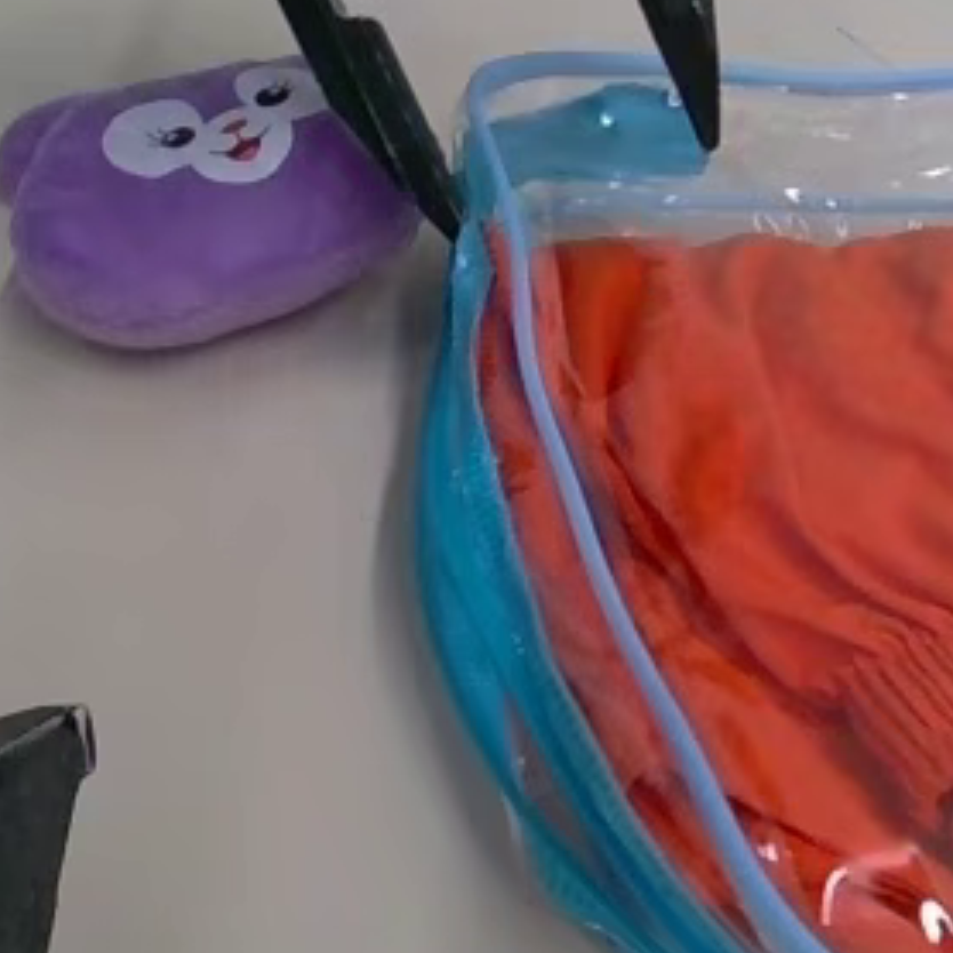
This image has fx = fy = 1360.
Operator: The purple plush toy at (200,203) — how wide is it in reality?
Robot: About 76 mm.
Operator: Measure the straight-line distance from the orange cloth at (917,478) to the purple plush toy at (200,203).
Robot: I'd say 154 mm.
